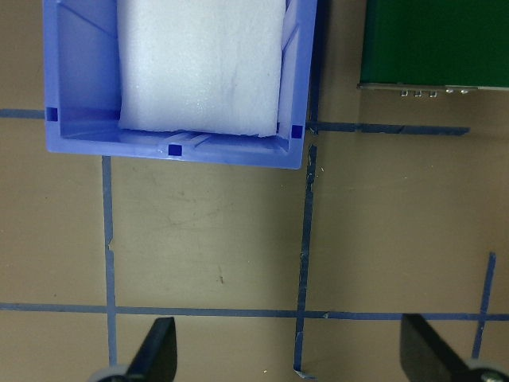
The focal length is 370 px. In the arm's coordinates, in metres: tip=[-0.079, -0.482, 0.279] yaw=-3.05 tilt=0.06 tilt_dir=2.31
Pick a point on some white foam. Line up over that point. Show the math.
White foam: at (200, 60)
Going straight down, the gripper lands at: (260, 203)
Gap right in the image ≈ -0.059 m
Gap up in the image ≈ 0.159 m
Image right, in the arm's axes = (cos(yaw), sin(yaw)) = (cos(-3.05), sin(-3.05)) = (-0.996, -0.091)
Image up, in the arm's axes = (-sin(yaw), cos(yaw)) = (0.091, -0.996)
Move = gap right × image right + gap up × image up = -0.059 × (-0.996, -0.091) + 0.159 × (0.091, -0.996) = (0.073, -0.153) m
New position = tip + move = (-0.079, -0.482) + (0.073, -0.153) = (-0.006, -0.635) m
Length of the move = √(0.073² + (-0.153)²) = 0.170 m
Lined up before the move (within 0.02 m)? 0.170 ≥ 0.02, so no
